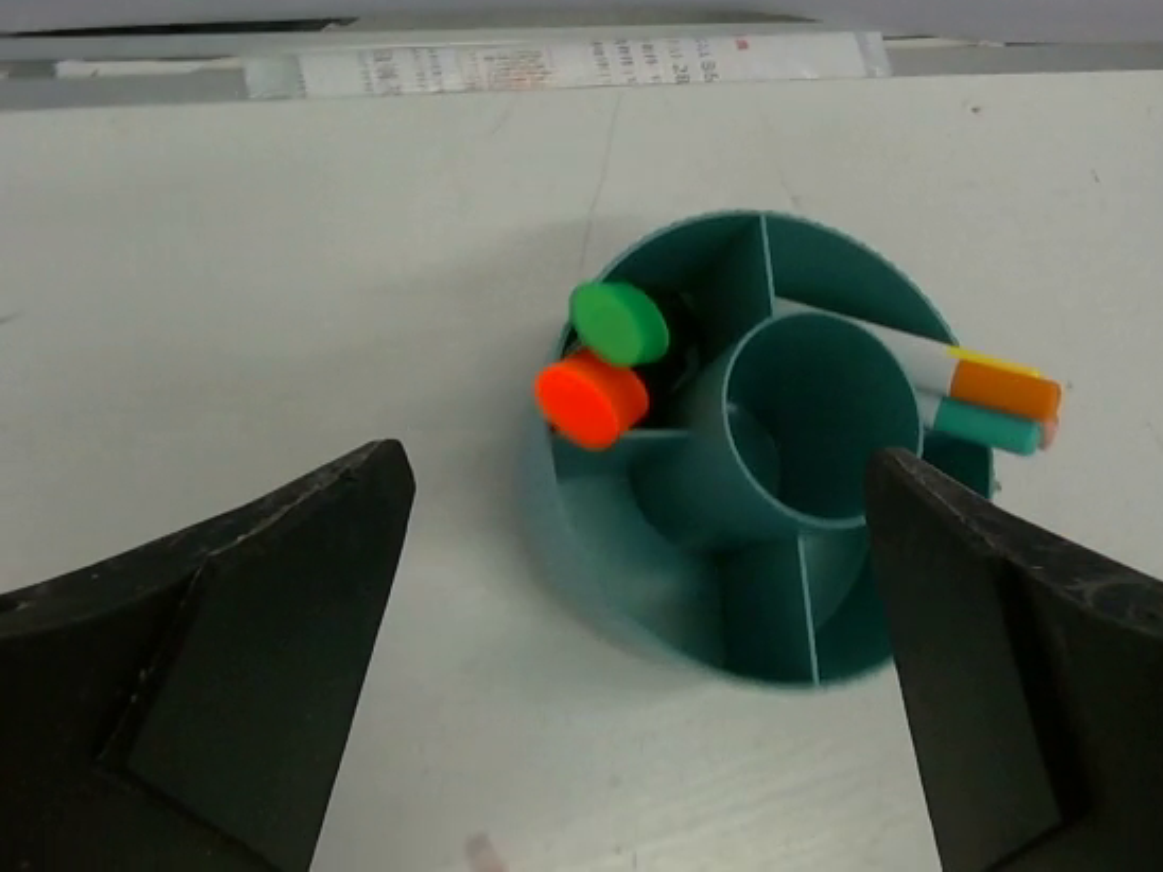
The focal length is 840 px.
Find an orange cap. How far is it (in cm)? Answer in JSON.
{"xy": [593, 399], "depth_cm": 21.5}
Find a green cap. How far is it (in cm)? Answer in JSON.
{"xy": [618, 321], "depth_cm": 22.4}
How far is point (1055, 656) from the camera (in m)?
0.08
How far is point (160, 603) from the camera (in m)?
0.08
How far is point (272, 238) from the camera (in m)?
0.32
